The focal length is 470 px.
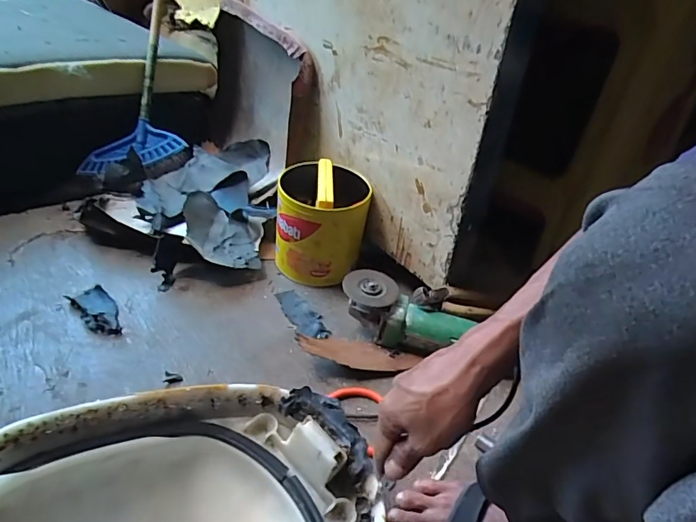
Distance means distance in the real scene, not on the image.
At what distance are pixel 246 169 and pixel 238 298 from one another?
0.309 meters

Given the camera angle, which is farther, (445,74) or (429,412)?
(445,74)

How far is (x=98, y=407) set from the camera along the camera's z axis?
0.387 metres

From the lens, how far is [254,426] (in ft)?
1.518

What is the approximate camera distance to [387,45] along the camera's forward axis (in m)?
0.643

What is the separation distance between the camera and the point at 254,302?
0.744 metres

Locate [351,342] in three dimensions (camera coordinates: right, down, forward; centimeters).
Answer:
(0.4, 11.9, 68.9)

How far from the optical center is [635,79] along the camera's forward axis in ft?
2.494

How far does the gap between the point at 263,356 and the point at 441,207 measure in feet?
1.064

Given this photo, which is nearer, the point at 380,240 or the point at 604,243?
the point at 604,243

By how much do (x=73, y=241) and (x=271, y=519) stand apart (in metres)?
0.605

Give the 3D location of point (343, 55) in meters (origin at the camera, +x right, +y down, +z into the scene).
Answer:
(-0.009, -0.312, 0.720)

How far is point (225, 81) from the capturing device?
3.616ft

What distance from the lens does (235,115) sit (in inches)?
44.68

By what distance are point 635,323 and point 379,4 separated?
0.570 meters

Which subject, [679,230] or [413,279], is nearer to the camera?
[679,230]

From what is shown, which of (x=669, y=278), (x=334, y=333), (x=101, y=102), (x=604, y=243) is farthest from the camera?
(x=101, y=102)

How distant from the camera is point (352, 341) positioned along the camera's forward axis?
69.2cm

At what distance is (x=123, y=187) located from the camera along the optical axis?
0.913 m

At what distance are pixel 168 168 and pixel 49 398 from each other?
20.11 inches

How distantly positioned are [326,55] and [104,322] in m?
0.529

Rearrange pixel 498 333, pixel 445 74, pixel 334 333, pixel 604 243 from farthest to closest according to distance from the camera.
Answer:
pixel 334 333, pixel 445 74, pixel 498 333, pixel 604 243

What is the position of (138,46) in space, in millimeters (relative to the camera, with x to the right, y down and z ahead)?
(-426, -435, 951)
